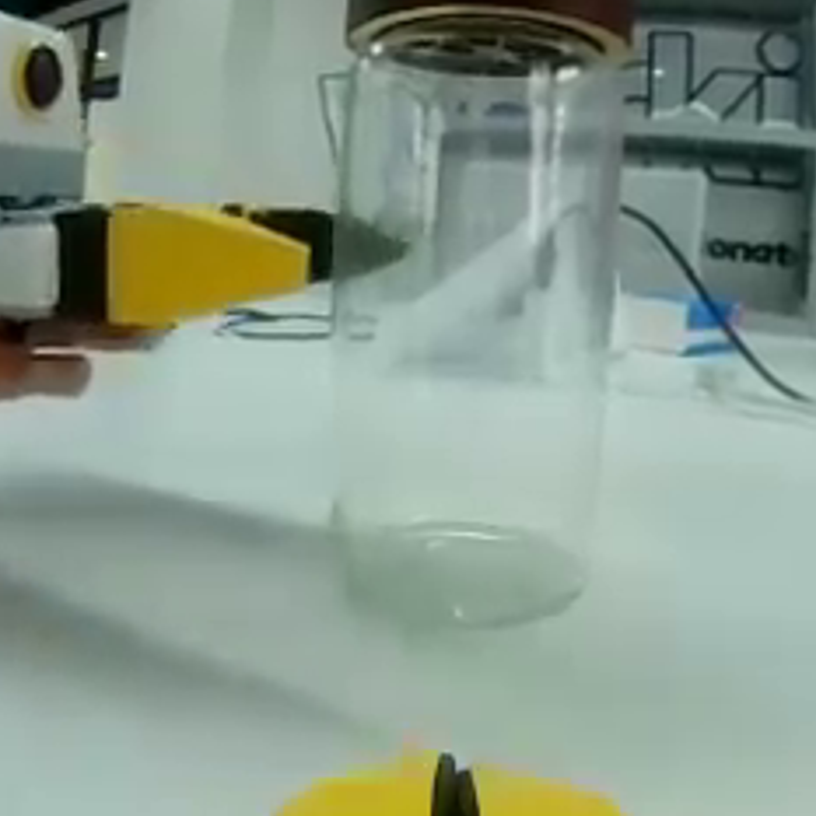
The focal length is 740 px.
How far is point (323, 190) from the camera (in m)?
3.004
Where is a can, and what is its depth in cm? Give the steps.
Pixel: (460, 316)
Endpoints: (334, 265), (614, 282)
Span in pixels = √((614 − 334)² + (282 − 265)²) = 281 px
Real span ≈ 7.2 cm
Distance = focal length × real span ÷ span in pixels = 740 × 7.2 ÷ 281 = 19.0 cm
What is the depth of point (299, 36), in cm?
291.3
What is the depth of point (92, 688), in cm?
14.2
